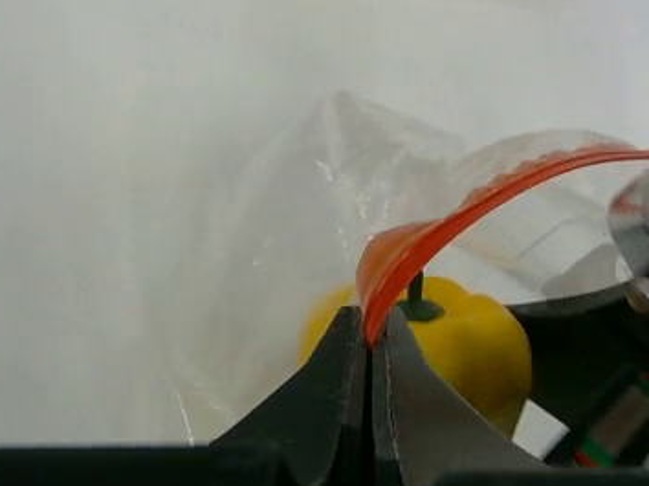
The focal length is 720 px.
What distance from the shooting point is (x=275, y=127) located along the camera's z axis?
0.374 m

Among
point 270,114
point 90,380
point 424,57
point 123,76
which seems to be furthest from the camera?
point 424,57

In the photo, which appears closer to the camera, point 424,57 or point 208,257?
point 208,257

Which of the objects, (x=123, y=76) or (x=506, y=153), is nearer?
(x=123, y=76)

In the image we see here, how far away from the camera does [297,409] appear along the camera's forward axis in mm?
92

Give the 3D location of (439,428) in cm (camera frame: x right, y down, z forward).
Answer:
(1.4, 2.2, 8.4)

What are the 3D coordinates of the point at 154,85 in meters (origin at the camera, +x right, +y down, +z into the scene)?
(-0.082, -0.076, 0.350)

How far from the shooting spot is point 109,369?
31.7cm

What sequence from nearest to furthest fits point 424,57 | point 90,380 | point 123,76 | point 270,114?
1. point 90,380
2. point 123,76
3. point 270,114
4. point 424,57

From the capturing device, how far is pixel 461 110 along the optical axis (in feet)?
1.419

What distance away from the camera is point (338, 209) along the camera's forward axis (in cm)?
38.2

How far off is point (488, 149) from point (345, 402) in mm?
365

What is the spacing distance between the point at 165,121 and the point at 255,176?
5.1cm

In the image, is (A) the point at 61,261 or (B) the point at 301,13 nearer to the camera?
(A) the point at 61,261

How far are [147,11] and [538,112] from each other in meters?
0.253

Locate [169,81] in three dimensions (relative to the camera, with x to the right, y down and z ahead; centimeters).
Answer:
(-7.5, -7.9, 35.3)

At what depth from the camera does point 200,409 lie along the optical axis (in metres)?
0.331

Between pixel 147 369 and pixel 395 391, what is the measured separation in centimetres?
24.6

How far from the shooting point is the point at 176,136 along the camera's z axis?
0.350 meters

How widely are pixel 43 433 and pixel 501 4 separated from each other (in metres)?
0.370

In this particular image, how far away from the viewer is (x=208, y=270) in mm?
345

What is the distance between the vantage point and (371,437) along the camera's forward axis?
8.8 centimetres

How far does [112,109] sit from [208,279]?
0.299 feet
